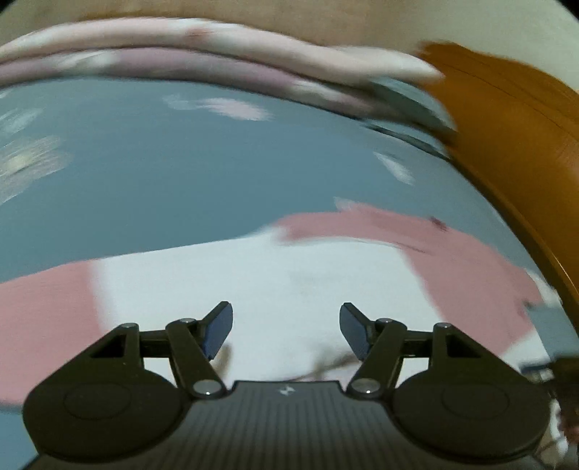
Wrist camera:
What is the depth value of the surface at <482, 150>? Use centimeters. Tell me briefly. Seen from the camera, the surface at <482, 150> lies at a depth of 82 centimeters.
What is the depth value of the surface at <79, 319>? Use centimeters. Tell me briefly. Seen from the camera, the surface at <79, 319> lies at a depth of 15 centimeters.
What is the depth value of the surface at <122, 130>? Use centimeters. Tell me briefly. Seen from the camera, the surface at <122, 130> lies at a depth of 35 centimeters.
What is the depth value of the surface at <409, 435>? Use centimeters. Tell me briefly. Seen from the camera, the surface at <409, 435> lies at a depth of 4 centimeters.
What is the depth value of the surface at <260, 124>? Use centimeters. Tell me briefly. Seen from the camera, the surface at <260, 124> lies at a depth of 53 centimeters.
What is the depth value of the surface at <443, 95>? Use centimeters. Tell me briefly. Seen from the camera, the surface at <443, 95> lies at a depth of 101 centimeters.
